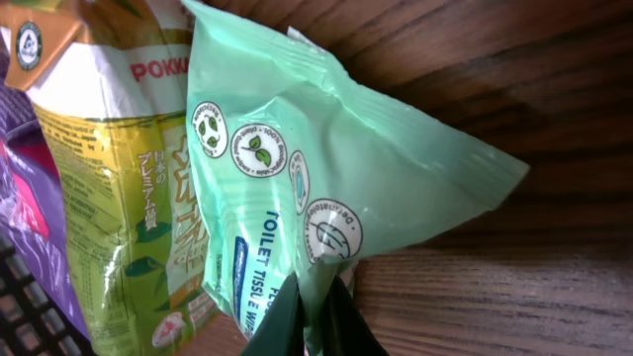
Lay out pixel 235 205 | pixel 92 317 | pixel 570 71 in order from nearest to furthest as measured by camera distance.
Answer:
pixel 570 71 → pixel 235 205 → pixel 92 317

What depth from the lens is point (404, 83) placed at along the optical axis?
0.081 metres

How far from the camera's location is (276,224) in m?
0.090

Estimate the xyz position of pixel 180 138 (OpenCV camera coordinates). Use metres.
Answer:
(-0.039, -0.011, 0.093)

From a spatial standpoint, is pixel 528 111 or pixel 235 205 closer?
pixel 528 111

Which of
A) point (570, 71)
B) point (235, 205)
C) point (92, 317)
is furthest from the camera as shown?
point (92, 317)

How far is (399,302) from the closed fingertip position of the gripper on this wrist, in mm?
34

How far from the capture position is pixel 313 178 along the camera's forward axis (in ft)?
0.248

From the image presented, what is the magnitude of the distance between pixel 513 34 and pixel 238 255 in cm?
8.8

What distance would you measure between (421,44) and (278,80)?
3.6 centimetres

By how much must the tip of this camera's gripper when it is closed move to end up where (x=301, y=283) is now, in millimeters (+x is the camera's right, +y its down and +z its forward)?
(-3, -8, -16)

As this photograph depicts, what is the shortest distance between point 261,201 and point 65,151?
0.057 m

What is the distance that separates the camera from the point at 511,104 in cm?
6.9

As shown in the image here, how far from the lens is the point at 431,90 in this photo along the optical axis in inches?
3.06

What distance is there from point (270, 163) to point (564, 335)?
3.44 inches

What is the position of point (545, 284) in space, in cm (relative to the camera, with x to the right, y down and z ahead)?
(5.8, 2.7, 7.9)

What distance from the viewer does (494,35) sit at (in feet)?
0.218

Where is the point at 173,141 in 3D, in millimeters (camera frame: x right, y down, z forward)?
(-40, -10, 91)

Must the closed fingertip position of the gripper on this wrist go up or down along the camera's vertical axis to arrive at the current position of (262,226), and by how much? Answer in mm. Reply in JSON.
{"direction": "up", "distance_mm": 21}

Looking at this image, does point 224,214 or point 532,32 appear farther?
point 224,214

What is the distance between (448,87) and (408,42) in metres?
0.014

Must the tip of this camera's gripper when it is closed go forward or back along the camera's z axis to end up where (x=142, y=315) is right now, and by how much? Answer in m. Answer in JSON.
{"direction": "forward", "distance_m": 0.023}

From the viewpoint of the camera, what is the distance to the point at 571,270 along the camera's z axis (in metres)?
0.075

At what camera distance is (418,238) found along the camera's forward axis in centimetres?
7.4

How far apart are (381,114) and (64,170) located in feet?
0.306

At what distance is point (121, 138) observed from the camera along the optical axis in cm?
8.1
